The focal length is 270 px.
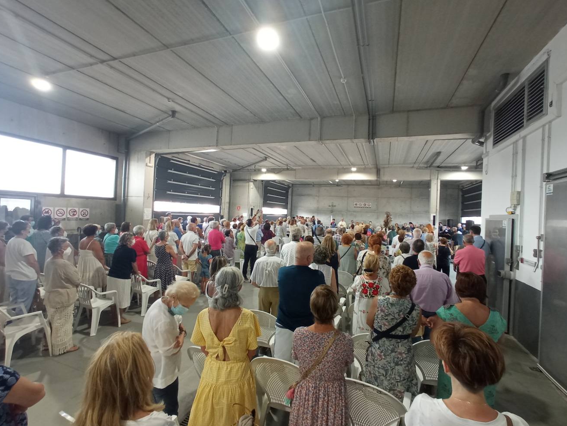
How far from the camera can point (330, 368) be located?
1552 mm

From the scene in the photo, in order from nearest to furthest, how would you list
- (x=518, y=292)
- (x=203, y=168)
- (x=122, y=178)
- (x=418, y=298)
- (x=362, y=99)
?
(x=418, y=298) < (x=518, y=292) < (x=362, y=99) < (x=122, y=178) < (x=203, y=168)

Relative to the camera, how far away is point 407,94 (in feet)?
17.5

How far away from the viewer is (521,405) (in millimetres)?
2651

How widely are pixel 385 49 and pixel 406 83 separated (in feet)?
4.09

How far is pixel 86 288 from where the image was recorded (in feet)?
13.2

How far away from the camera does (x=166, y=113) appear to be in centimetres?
714

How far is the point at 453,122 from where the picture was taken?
578 cm

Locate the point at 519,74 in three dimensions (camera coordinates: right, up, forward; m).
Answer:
(3.77, 2.21, 4.25)

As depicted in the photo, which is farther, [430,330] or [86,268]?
[86,268]

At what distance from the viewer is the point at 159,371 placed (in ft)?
6.25

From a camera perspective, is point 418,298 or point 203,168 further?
point 203,168

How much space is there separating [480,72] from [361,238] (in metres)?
3.92

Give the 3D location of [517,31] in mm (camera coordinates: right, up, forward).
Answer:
(2942, 2280, 3346)

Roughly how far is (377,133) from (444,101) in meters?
1.46

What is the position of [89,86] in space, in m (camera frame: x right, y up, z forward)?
(-4.03, 2.62, 5.64)

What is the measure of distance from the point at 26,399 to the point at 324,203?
20.6 meters

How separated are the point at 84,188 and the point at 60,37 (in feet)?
17.1

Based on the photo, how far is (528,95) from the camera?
12.6 ft

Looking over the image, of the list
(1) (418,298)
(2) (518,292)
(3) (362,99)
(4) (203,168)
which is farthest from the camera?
(4) (203,168)

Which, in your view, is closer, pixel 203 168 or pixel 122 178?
pixel 122 178

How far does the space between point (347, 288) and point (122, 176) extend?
8.35 meters

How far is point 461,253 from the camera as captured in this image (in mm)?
4434
